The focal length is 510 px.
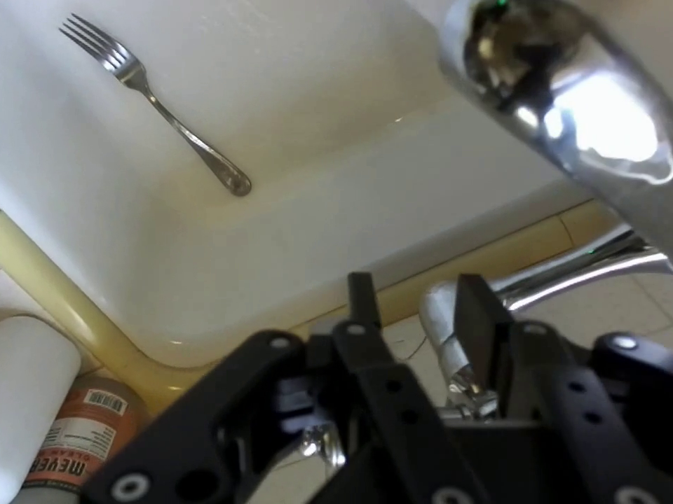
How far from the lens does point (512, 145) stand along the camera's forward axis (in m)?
0.42

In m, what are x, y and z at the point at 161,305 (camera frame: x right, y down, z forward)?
(-0.155, 0.047, 0.449)

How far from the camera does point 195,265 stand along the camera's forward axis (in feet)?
1.62

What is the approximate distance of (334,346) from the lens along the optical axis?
12.2 centimetres

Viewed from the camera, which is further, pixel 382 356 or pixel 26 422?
pixel 26 422

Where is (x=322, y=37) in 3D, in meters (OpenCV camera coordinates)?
(-0.013, -0.188, 0.450)

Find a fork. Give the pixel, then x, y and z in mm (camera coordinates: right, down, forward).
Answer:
[175, 126], at (-151, -118, 478)

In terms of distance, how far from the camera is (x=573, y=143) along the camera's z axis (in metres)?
0.12

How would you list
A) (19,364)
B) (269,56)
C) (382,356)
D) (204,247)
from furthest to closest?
(204,247) → (269,56) → (19,364) → (382,356)

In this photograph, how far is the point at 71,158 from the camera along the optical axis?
1.397 ft

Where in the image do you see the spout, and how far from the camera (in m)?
(624, 139), 0.119 m

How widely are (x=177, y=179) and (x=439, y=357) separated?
37.4 cm

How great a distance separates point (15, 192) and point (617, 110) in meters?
0.39

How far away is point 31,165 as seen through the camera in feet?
1.27

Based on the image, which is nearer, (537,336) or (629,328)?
(537,336)

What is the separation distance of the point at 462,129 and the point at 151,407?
1.190 feet

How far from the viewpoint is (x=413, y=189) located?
439 millimetres

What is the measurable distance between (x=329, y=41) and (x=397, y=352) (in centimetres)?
27.3

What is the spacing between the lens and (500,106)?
11.4 centimetres
